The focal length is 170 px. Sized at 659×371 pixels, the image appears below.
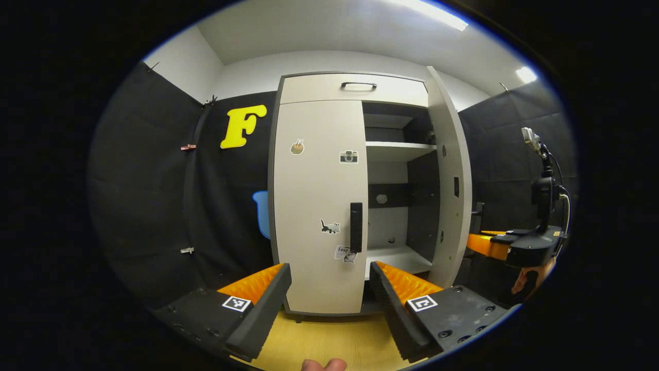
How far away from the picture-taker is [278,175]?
0.436 meters

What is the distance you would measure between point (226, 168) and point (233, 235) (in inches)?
17.76

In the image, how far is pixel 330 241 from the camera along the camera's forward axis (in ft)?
1.404

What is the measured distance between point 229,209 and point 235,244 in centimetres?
23.9

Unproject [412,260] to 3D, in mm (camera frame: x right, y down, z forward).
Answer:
(319, 315, 513)

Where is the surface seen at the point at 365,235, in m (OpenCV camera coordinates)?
(0.100, 0.146, 0.422)

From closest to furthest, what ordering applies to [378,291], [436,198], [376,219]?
[378,291]
[436,198]
[376,219]

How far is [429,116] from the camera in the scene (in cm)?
42.8

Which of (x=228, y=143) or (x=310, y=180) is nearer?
(x=310, y=180)

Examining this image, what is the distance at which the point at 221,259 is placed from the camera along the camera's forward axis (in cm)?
80.1

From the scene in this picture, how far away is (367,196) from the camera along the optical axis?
1.396ft

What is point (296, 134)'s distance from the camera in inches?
17.36

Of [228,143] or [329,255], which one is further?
[228,143]

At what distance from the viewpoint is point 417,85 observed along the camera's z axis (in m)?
0.438

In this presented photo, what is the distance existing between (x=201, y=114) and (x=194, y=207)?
0.738 m

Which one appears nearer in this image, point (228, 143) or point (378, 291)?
point (378, 291)

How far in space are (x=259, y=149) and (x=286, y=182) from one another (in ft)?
1.778

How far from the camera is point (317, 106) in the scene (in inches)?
17.58

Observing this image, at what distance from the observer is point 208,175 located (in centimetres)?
79.9

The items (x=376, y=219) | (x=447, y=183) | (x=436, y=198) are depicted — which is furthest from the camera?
(x=376, y=219)

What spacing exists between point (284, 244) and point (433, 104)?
658mm

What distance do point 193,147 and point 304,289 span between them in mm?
1071

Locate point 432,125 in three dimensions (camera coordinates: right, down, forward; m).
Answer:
(0.334, -0.229, 0.419)
